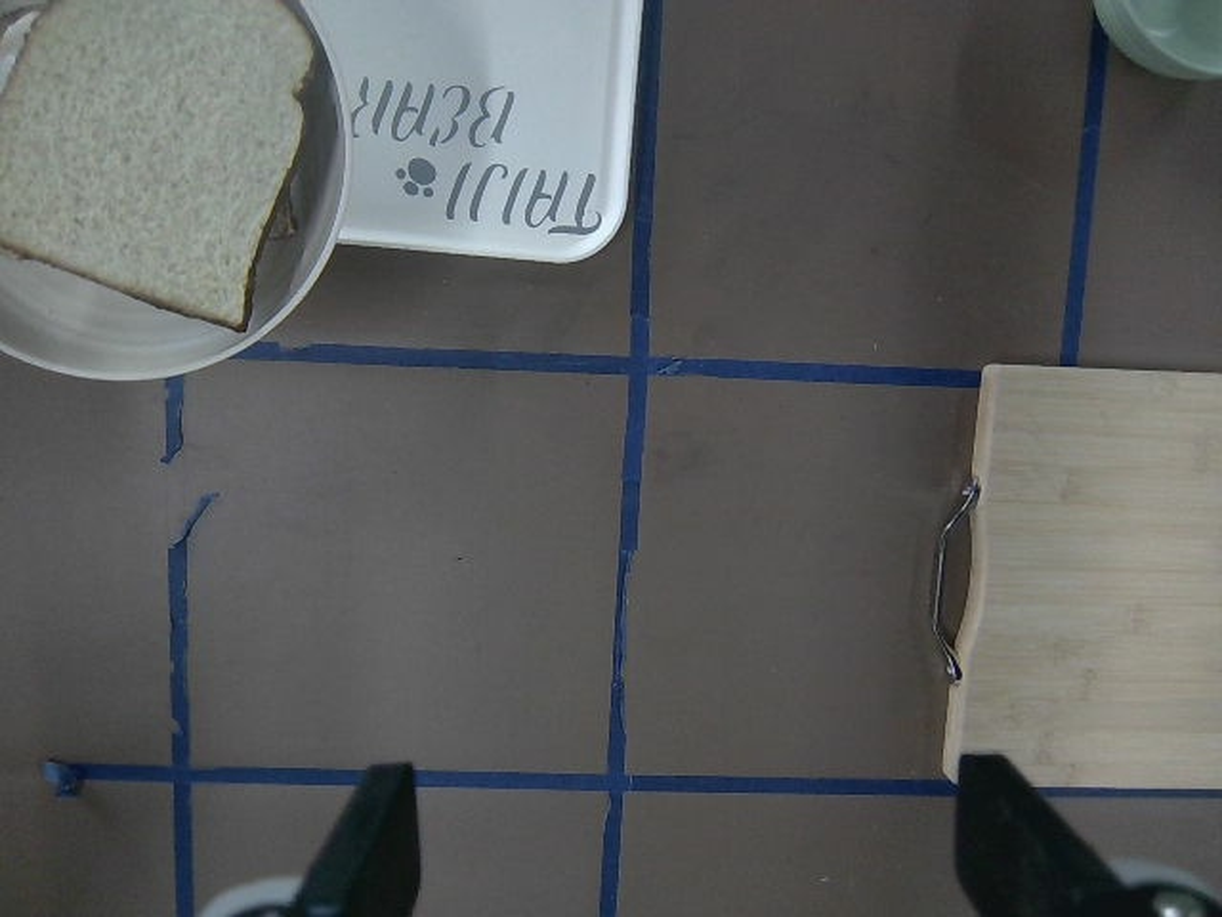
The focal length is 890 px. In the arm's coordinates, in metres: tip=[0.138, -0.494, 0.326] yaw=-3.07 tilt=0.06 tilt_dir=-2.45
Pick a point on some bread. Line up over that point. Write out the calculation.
Bread: pixel (149, 113)
Spot straight below the gripper: (610, 518)
Error right in the picture ≈ -0.180 m
Error up in the picture ≈ 0.181 m
Picture right, in the arm's axes = (cos(yaw), sin(yaw)) = (cos(-3.07), sin(-3.07)) = (-0.997, -0.072)
Picture up, in the arm's axes = (-sin(yaw), cos(yaw)) = (0.072, -0.997)
Move = error right × picture right + error up × picture up = -0.180 × (-0.997, -0.072) + 0.181 × (0.072, -0.997) = (0.192, -0.167) m
Target = tip + move = (0.138, -0.494) + (0.192, -0.167) = (0.330, -0.661) m
Length of the move = √(0.192² + (-0.167)²) = 0.254 m
Lined up before the move (within 0.02 m)? 0.254 ≥ 0.02, so no
